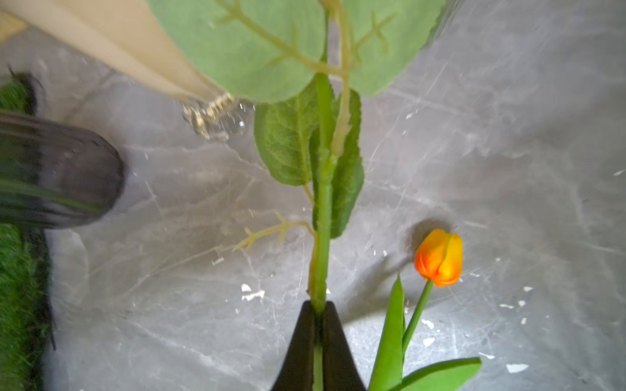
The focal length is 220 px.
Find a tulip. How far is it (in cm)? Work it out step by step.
Position in the image: (440, 251)
Edges: (433, 280), (447, 233)
Span in the image = sqrt((447 - 433)^2 + (280 - 233)^2) = 49 px
Physical span: about 3.9 cm
Depth = focal length * physical span / span in the image = 220 * 3.9 / 49 = 17.5 cm
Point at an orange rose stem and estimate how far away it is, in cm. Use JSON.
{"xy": [420, 306], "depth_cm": 18.9}
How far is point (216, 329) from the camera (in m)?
0.215
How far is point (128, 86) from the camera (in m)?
0.270
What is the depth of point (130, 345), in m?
0.222
